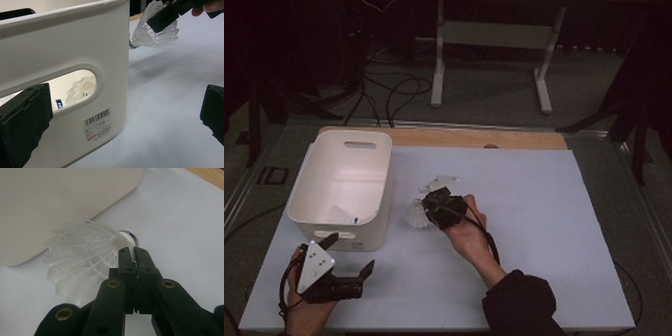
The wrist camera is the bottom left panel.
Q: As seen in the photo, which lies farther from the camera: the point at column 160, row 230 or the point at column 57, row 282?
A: the point at column 160, row 230
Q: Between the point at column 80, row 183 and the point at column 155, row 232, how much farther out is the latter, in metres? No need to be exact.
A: 0.07 m
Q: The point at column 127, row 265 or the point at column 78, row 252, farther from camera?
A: the point at column 78, row 252
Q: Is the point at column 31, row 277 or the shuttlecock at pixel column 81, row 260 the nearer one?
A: the shuttlecock at pixel column 81, row 260
